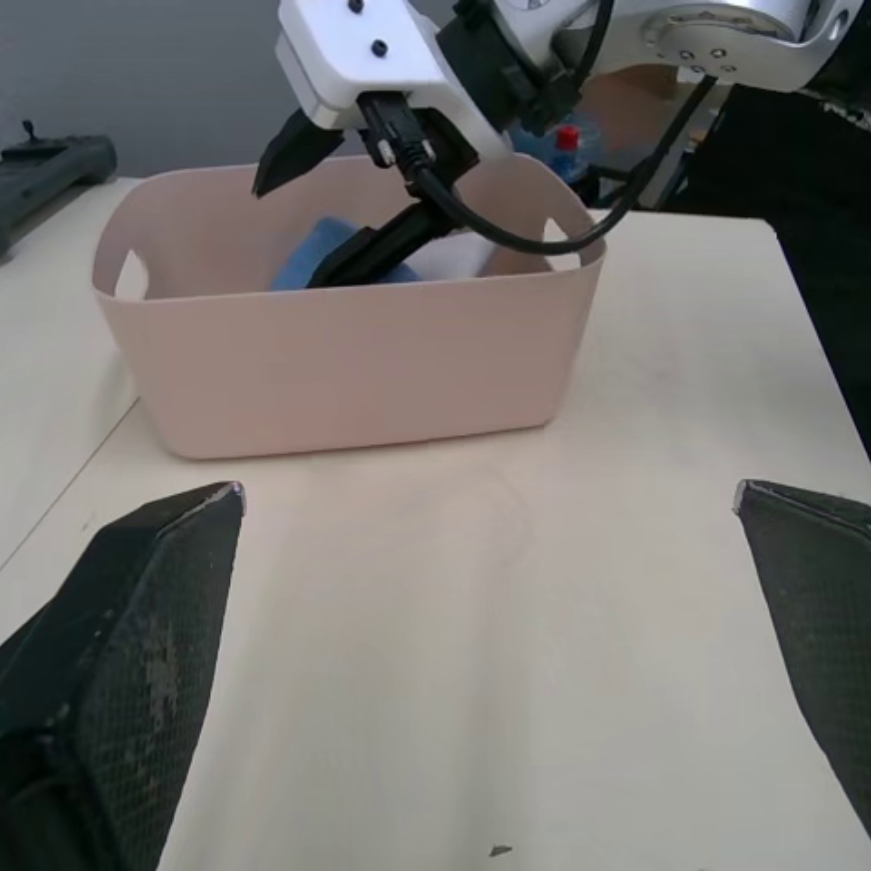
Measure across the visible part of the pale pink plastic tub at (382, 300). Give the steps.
Actual size ≈ 20.9 cm
Edges: (109, 321), (595, 284)
Size in the image = sqrt((595 - 109)^2 + (321 - 284)^2) = 487 px
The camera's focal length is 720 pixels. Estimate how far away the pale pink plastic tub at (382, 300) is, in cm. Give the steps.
Distance from the camera = focal length * actual size / size in the image = 720 * 20.9 / 487 = 30.9 cm
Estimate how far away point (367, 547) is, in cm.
31.9
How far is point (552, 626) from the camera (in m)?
0.28
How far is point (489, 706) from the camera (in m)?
0.26
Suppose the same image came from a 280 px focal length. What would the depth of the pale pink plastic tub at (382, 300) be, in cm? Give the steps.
Distance from the camera = focal length * actual size / size in the image = 280 * 20.9 / 487 = 12.0 cm
